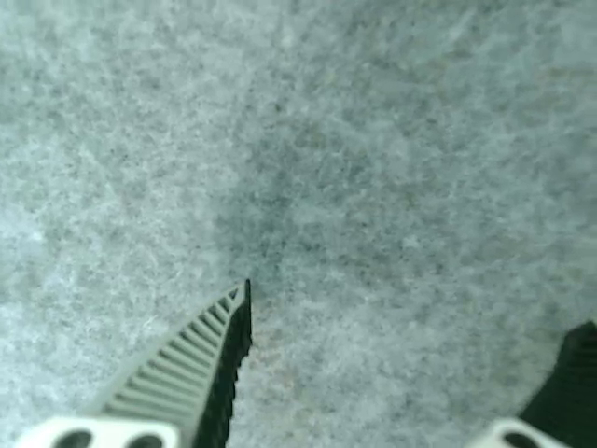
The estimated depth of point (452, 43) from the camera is 11 centimeters.
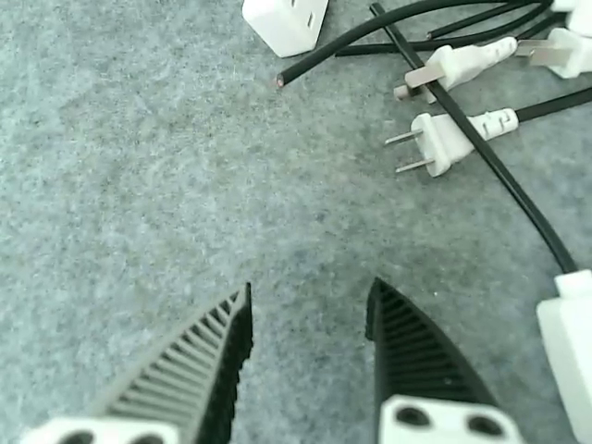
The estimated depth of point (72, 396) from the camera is 16 centimeters.
